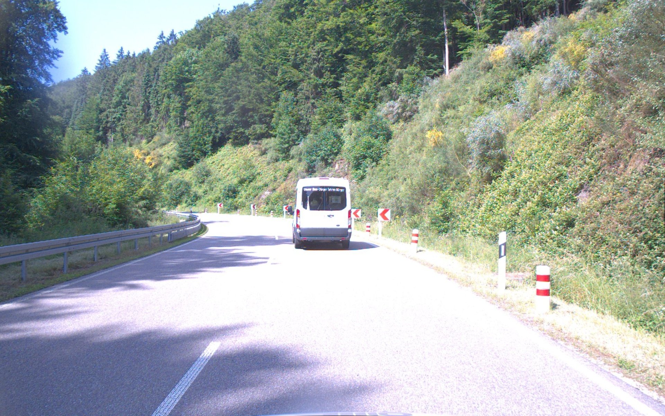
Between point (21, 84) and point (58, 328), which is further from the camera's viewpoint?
point (21, 84)

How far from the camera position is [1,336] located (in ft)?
21.8

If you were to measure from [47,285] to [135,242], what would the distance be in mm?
9670

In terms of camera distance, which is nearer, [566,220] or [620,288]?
[620,288]

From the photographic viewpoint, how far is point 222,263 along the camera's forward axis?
1513cm

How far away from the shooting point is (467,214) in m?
23.8

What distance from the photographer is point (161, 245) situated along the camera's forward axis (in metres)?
22.1

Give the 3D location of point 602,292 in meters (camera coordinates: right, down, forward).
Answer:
(4.60, 1.45, 9.75)

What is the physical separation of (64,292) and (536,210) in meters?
12.7

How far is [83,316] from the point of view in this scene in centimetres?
782

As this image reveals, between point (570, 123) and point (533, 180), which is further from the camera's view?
point (570, 123)

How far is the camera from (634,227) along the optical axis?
1107cm

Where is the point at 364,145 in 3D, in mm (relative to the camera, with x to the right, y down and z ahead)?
(2822, -5964, 59560)

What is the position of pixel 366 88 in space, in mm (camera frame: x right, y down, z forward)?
(3757, -14641, 74017)

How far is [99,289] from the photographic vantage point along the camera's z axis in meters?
10.3

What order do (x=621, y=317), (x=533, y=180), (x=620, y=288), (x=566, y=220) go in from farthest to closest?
(x=533, y=180) → (x=566, y=220) → (x=620, y=288) → (x=621, y=317)

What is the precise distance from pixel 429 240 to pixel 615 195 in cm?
1171

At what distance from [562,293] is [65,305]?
9089mm

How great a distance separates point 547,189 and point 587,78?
328 cm

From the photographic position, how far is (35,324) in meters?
7.40

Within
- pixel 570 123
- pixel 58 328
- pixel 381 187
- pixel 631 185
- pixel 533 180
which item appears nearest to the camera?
pixel 58 328

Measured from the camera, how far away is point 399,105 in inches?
2497

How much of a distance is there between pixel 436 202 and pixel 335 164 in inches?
1573
